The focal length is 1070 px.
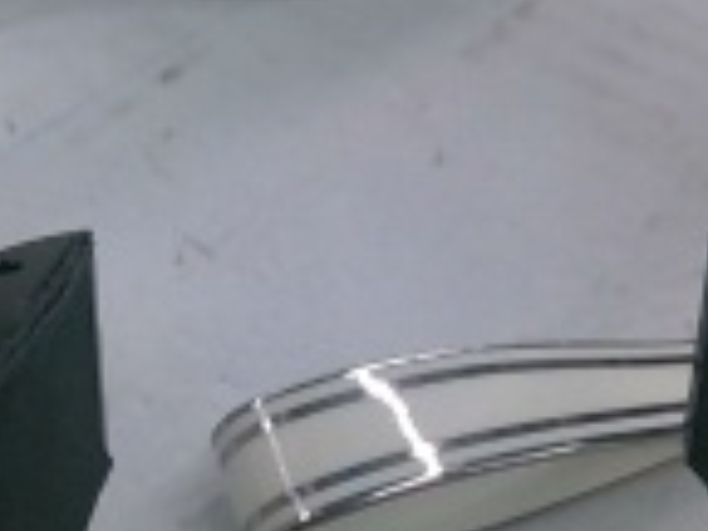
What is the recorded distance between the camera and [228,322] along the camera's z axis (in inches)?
6.04

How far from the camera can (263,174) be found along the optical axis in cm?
17.4

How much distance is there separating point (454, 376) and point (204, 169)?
0.061m

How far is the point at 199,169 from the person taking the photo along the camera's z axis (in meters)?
0.173

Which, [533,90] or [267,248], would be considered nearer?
[267,248]

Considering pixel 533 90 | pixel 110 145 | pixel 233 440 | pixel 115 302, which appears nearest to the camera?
pixel 233 440

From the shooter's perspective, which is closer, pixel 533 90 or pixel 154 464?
pixel 154 464

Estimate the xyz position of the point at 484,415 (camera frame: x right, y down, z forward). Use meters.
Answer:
(0.016, 0.019, 0.132)

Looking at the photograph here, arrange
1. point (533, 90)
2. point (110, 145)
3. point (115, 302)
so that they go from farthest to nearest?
point (533, 90) → point (110, 145) → point (115, 302)

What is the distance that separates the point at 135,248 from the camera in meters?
0.159

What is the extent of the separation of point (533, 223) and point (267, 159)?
0.045m

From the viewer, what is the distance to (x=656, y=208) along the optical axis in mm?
185

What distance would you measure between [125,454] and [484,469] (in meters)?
0.046

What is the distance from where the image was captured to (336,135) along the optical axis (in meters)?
0.184

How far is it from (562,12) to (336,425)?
0.125m

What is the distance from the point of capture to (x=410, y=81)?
19.7cm

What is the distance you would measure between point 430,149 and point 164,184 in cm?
4.7

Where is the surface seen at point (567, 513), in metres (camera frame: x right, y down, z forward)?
(0.028, 0.033, 0.141)

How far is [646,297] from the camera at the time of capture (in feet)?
0.558

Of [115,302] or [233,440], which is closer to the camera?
[233,440]

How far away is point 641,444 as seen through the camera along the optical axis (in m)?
0.141

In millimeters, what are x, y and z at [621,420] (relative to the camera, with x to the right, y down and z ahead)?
(34, 20, 139)
